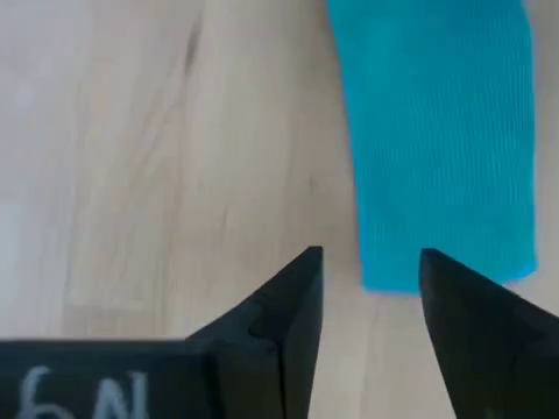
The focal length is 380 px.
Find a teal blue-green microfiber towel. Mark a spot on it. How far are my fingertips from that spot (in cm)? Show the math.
Where the fingertips would meet: at (372, 274), depth: about 10.9 cm
Teal blue-green microfiber towel: at (436, 58), depth: about 18.4 cm
Ahead = object depth - fingertip depth = 18.4 - 10.9 = 7.5 cm
Right of the fingertips: about 3.9 cm
Down from the fingertips: about -9.3 cm
Distance = sqrt(ahead^2 + right^2 + down^2) = sqrt(7.5^2 + 3.9^2 + (-9.3)^2) = 12.6 cm
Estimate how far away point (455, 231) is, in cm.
18.9
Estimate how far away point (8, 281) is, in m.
0.172
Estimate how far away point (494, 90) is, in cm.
18.8
